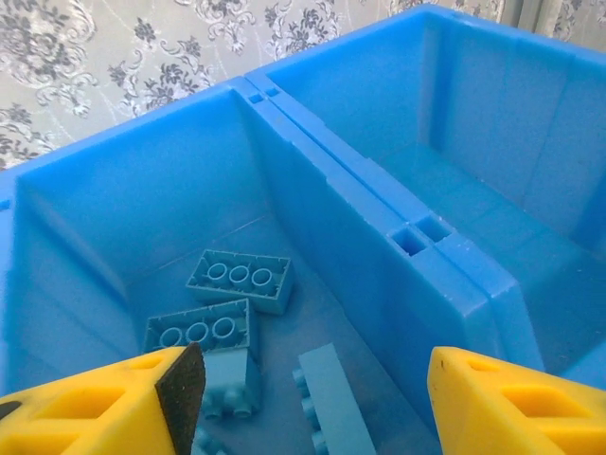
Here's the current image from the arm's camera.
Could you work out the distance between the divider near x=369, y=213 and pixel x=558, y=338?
Approximately 14.7 cm.
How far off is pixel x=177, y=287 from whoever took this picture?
Approximately 26.8 cm.
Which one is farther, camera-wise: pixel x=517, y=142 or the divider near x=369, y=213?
Pixel x=517, y=142.
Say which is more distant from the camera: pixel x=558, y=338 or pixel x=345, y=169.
Pixel x=558, y=338.
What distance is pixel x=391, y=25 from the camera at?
Approximately 25.7 cm.
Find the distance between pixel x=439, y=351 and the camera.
Approximately 8.6 cm.
